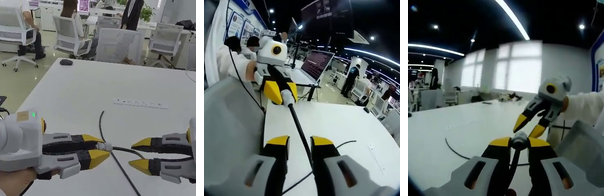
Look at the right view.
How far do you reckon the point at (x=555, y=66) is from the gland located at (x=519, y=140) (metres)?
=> 2.408m.
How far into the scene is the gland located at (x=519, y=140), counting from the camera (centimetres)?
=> 9.3cm.
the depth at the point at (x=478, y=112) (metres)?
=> 0.958m.
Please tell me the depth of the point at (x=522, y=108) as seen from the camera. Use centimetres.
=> 131.4cm.
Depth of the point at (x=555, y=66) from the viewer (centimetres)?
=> 192.6cm.
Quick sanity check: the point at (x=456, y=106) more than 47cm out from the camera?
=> Yes.
